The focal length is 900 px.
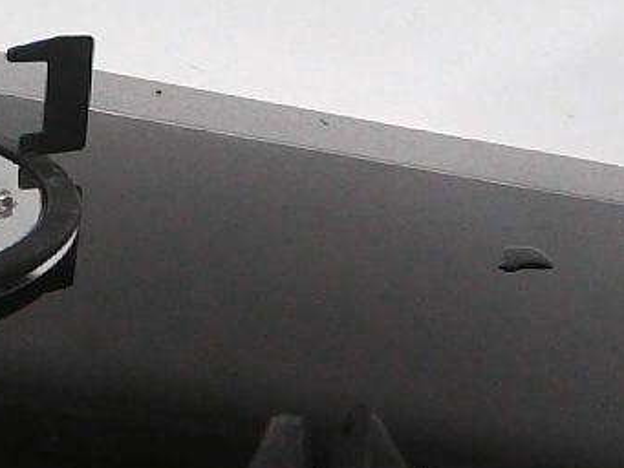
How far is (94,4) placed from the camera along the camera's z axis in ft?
1.798

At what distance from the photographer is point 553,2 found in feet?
1.787

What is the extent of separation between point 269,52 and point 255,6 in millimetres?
29

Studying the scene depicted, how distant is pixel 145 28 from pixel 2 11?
86mm

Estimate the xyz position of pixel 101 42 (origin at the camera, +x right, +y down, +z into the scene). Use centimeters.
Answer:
(-13.0, -11.8, 55.9)

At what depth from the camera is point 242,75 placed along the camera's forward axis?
0.566m

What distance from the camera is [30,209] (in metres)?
0.347

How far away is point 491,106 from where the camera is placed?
22.53 inches

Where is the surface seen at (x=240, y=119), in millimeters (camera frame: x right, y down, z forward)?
(-42, -67, 529)

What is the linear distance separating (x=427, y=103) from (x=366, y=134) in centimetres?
5.1

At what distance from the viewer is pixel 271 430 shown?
0.104 metres

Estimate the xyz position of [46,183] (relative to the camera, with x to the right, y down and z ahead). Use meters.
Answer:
(-0.106, -0.020, 0.363)

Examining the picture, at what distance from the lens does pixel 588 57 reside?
1.833 feet

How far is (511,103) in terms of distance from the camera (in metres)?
0.571

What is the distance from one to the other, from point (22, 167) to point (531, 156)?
32.3 centimetres

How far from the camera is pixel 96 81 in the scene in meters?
0.546
